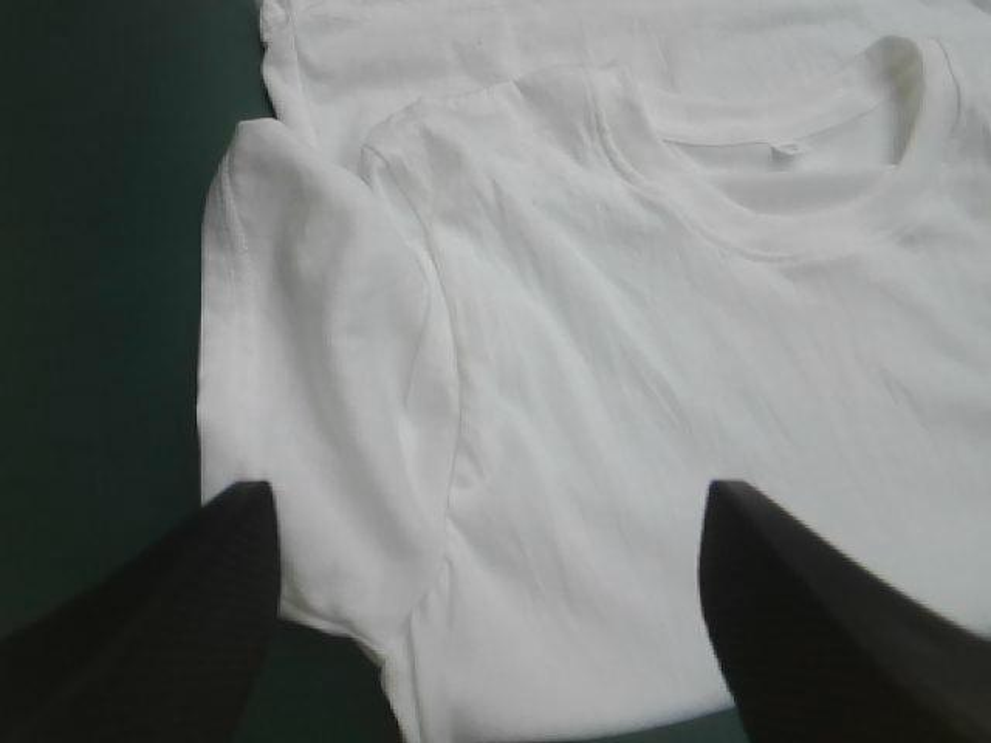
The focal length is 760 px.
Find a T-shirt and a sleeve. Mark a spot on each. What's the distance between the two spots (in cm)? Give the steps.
T-shirt: at (593, 293), depth ≈ 31.2 cm
Sleeve: at (329, 378), depth ≈ 27.1 cm
Offset across the image ≈ 10.4 cm
Depth offset = 31.2 - 27.1 = 4.1 cm
Total distance = sqrt(offset across the image^2 + depth offset^2) = sqrt(10.4^2 + 4.1^2) = 11.2 cm
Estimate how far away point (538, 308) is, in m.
0.305
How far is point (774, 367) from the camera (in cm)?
31.6
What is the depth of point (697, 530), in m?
0.285
